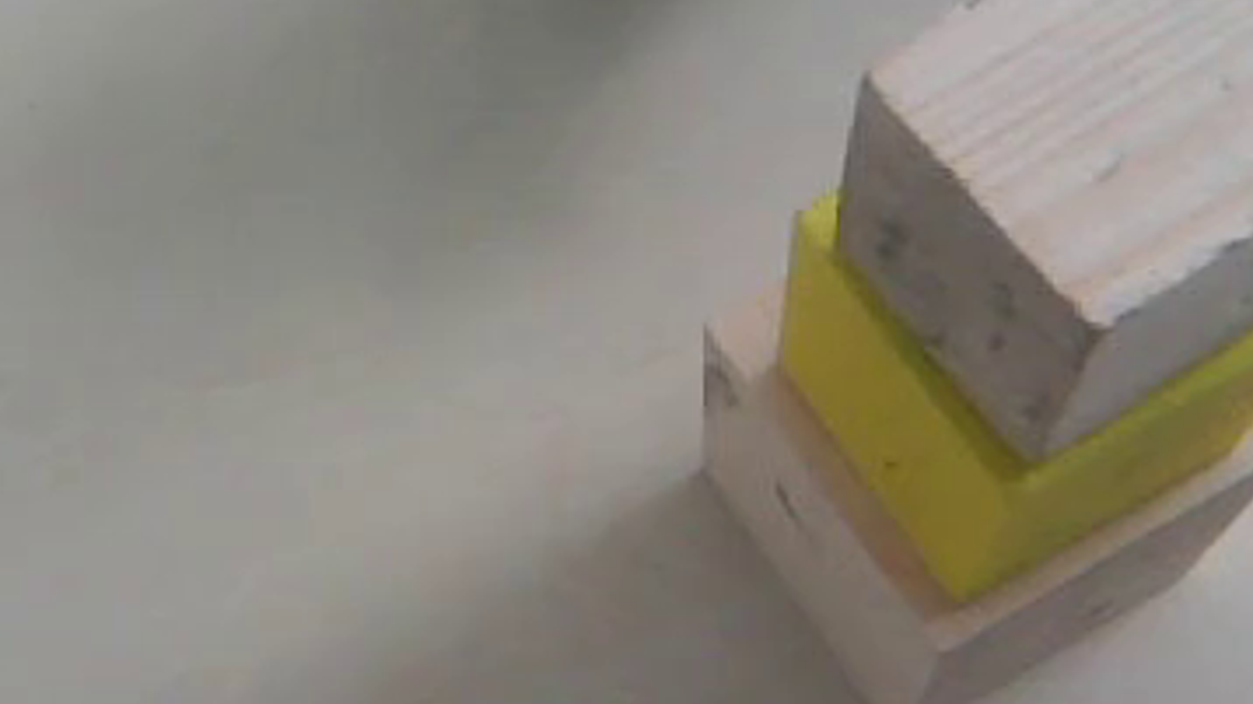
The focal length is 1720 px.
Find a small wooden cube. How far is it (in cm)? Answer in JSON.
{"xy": [1107, 166], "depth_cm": 22.7}
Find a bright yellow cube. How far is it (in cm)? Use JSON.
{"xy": [985, 513], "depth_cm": 27.8}
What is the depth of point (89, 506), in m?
0.445
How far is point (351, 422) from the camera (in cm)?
44.2
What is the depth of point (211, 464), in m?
0.444
